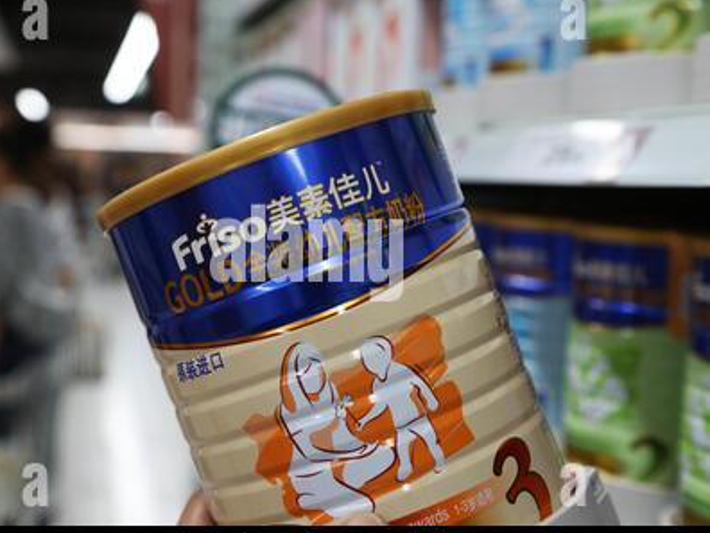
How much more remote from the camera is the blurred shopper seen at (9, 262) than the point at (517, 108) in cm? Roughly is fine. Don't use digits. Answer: Two hundred sixty-six centimetres.
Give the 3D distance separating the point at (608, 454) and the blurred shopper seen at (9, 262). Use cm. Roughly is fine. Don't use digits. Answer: Three hundred thirteen centimetres.
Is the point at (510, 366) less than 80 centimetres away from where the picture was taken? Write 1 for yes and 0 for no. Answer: 0
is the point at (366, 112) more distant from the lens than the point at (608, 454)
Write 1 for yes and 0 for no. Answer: 0
